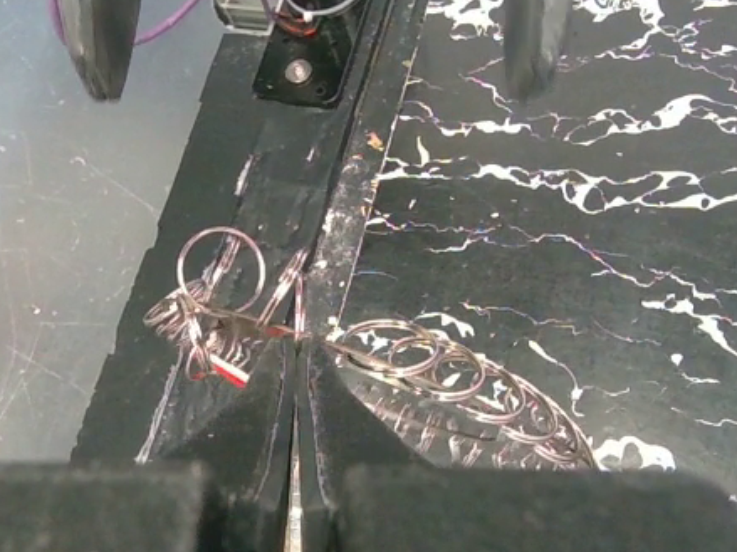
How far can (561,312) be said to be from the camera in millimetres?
405

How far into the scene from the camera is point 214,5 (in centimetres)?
52.1

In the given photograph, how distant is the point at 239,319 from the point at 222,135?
5.78 inches

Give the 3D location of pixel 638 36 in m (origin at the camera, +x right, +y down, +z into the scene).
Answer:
(0.179, -0.160, 0.453)

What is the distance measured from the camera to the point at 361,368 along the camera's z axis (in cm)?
41.3

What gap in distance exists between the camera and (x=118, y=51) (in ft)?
0.369

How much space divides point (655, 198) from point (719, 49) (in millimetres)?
113

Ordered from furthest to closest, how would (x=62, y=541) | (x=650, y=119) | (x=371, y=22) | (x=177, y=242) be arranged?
(x=371, y=22) > (x=177, y=242) > (x=650, y=119) > (x=62, y=541)

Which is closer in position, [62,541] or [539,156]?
[62,541]

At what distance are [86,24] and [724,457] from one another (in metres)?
0.378

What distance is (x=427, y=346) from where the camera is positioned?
41.3 centimetres

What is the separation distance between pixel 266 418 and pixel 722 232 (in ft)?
1.253

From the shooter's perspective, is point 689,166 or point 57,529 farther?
point 689,166

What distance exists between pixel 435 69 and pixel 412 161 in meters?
0.074

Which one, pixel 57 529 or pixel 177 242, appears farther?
pixel 177 242

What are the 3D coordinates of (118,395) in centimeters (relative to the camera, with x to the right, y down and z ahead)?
(-17.1, 8.2, 43.7)

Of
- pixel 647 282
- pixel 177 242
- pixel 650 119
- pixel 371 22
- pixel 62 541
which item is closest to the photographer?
pixel 62 541

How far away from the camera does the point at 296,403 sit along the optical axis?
10.4 cm

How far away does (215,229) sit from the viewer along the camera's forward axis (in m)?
0.462

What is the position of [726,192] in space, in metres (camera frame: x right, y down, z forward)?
(0.212, -0.050, 0.410)

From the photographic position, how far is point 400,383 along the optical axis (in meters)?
0.406

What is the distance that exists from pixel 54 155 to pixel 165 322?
18.7 centimetres

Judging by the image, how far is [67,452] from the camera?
1.412 feet
